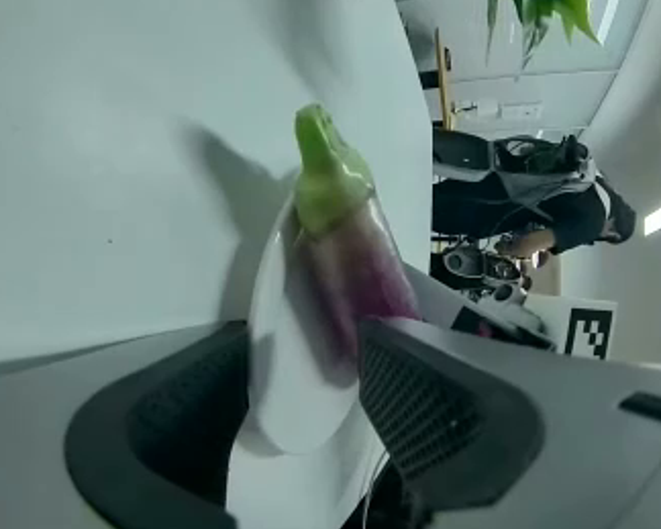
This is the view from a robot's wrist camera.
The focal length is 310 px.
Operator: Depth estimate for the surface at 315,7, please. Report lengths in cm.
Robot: 13.4
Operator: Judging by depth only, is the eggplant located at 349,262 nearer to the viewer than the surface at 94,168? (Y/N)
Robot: N
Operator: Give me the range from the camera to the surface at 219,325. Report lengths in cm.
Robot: 10.9
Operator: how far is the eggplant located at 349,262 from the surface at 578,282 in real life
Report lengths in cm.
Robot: 475.4
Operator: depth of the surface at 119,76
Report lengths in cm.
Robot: 5.6
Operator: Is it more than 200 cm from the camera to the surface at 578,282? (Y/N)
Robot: Y
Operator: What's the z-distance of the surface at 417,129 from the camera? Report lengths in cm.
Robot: 45.8
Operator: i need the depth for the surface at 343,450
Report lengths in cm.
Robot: 24.5
